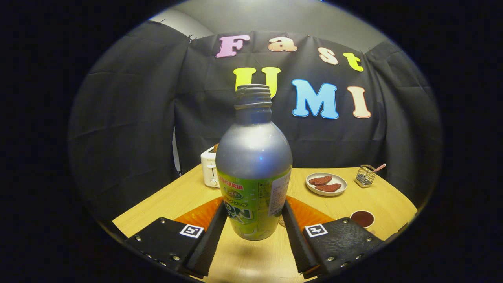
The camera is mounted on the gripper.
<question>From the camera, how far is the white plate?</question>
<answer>About 47.8 cm</answer>
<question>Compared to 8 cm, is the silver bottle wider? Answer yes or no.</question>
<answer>No</answer>
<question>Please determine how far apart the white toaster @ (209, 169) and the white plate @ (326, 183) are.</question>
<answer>About 48.8 cm</answer>
